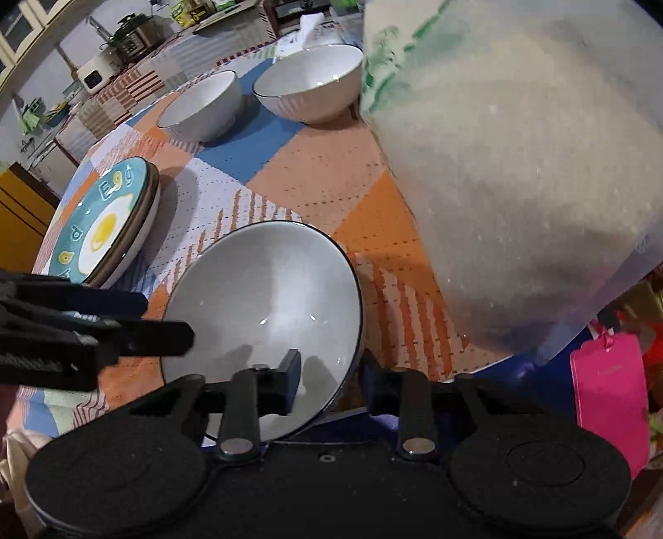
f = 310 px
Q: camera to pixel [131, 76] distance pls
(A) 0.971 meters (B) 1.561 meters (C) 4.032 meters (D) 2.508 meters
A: A
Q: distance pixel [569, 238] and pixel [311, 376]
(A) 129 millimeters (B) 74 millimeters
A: A
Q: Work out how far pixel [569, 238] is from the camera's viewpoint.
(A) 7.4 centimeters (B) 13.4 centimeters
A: A
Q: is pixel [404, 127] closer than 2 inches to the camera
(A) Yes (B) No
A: B
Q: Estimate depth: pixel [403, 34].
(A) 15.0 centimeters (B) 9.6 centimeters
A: B
